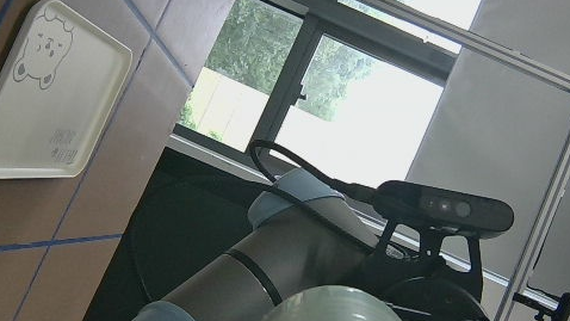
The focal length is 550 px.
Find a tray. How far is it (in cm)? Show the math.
Position in the image: (59, 82)
Opposite edges: (16, 177), (88, 21)
Span in pixels = √((88 − 16)² + (177 − 21)²) = 172 px
True span ≈ 22.4 cm
Distance from the camera = focal length × true span / span in pixels = 550 × 22.4 / 172 = 71.6 cm
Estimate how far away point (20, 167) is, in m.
0.727
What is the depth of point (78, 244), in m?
1.063
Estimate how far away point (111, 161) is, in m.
1.049
